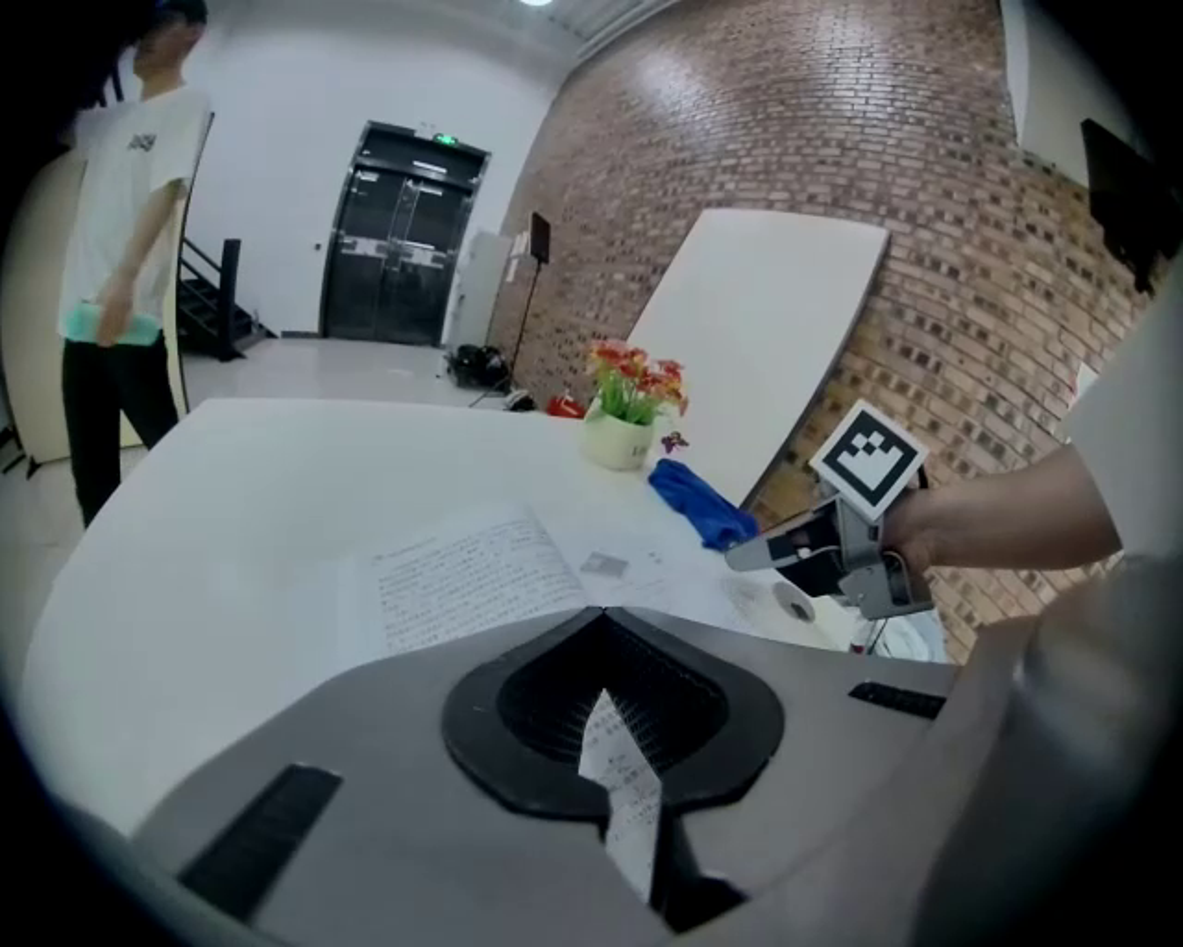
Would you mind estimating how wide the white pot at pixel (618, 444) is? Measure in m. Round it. 0.07 m
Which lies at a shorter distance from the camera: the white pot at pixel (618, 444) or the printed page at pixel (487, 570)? The printed page
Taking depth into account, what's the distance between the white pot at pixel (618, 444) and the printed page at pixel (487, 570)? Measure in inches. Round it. 11 in
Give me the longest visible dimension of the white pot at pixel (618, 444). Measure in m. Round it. 0.11 m
